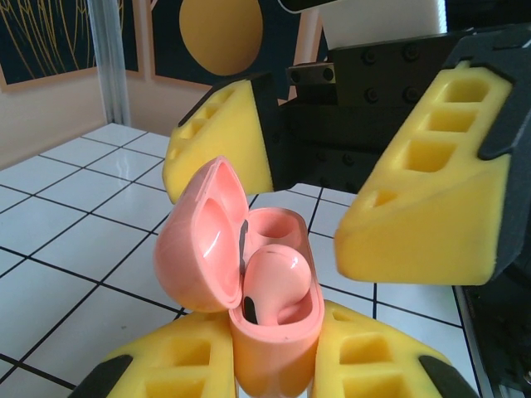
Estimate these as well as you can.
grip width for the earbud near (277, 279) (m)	0.014
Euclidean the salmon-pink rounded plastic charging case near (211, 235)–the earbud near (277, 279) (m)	0.018
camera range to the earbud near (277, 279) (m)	0.069
